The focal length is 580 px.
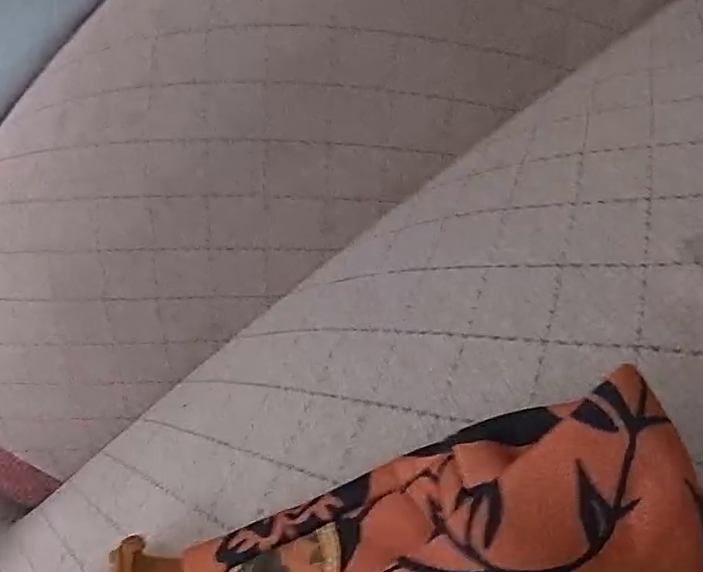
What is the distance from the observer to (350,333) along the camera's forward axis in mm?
278

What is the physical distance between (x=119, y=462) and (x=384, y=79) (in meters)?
0.289

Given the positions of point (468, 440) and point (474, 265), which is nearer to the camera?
point (468, 440)

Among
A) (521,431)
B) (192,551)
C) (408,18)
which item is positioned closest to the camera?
(521,431)

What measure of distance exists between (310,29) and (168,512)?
27.7 cm

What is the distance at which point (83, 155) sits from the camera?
0.324 m

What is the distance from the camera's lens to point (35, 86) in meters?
0.327

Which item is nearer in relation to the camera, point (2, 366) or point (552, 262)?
point (552, 262)

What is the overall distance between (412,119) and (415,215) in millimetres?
60

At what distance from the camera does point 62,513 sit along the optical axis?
0.340 metres

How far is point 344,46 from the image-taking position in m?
0.314

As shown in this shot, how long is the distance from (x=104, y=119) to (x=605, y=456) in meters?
0.316

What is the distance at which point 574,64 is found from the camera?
1.046 ft

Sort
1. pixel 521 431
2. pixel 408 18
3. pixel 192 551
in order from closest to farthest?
pixel 521 431 < pixel 192 551 < pixel 408 18

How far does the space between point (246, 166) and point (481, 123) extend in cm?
14.0

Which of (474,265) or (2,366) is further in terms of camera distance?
(2,366)

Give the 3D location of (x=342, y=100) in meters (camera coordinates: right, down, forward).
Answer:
(-0.002, -0.108, 0.324)

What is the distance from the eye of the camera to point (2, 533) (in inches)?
15.19

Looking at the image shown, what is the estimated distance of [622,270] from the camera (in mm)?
197

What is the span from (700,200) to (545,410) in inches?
4.31

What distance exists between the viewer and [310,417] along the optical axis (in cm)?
25.4

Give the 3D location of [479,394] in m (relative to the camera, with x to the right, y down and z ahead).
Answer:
(0.047, 0.037, 0.204)

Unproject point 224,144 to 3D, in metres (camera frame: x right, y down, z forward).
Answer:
(-0.070, -0.085, 0.326)
